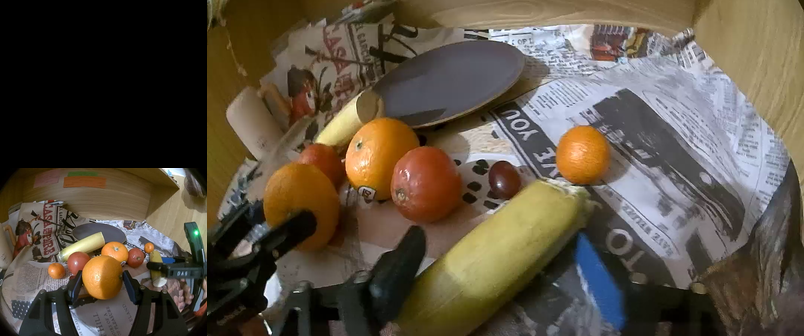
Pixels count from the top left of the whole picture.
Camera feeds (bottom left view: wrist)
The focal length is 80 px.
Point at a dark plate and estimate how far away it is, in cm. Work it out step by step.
Position in the image: (112, 233)
Edge pixels: (72, 230), (125, 235)
Span in the image = sqrt((125 - 72)^2 + (235 - 230)^2) = 53 px
Real span: about 19.8 cm
Depth = focal length * real span / span in the image = 80 * 19.8 / 53 = 29.9 cm
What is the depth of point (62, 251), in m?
0.17
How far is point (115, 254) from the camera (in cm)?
16.1
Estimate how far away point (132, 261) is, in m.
0.17
